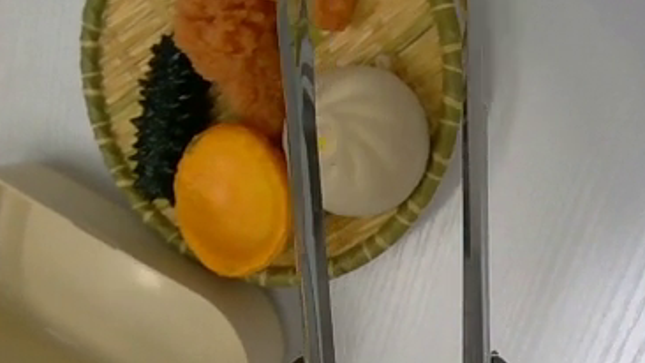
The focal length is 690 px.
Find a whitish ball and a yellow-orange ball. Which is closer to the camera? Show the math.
Whitish ball: at (379, 141), depth ≈ 25.5 cm
Yellow-orange ball: at (229, 198), depth ≈ 28.8 cm
Depths: 25.5 < 28.8
Answer: whitish ball
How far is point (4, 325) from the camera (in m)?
0.377
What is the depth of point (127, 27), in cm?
30.5
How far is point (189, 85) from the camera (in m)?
0.296
